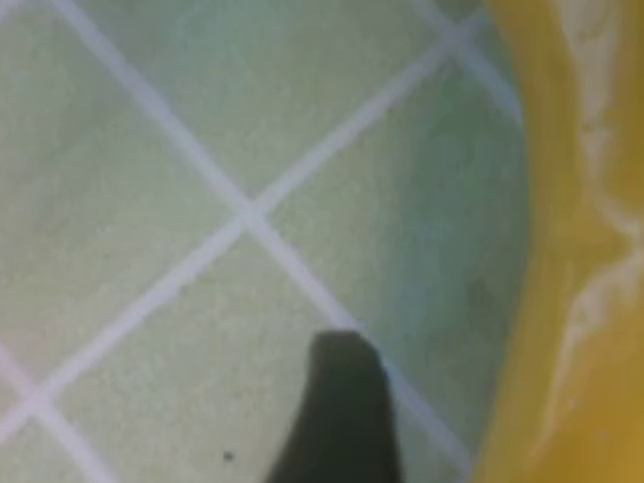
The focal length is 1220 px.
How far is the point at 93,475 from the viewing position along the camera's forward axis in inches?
7.18

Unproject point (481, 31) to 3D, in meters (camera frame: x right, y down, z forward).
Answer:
(0.026, -0.034, 0.200)

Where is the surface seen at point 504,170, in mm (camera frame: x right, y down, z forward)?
(29, -11, 196)

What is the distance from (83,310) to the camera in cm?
18.6

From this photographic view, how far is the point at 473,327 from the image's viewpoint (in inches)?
7.56

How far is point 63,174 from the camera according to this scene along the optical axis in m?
0.188

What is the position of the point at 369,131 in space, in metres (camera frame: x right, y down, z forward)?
(0.008, -0.018, 0.195)

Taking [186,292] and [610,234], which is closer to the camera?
[610,234]

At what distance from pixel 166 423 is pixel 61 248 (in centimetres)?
3.1

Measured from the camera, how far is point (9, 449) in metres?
0.182

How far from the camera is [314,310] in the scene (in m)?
0.190

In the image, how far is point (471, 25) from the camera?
20.0 centimetres

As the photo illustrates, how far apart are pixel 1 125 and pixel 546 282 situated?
8.6 cm

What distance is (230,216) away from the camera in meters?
0.191

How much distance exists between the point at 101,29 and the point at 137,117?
0.016 meters

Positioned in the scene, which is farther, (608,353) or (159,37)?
(159,37)

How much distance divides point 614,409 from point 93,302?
0.257 ft

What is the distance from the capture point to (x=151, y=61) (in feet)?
0.634

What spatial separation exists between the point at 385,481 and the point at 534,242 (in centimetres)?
8.5

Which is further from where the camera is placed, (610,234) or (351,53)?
(351,53)

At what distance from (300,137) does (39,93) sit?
42mm
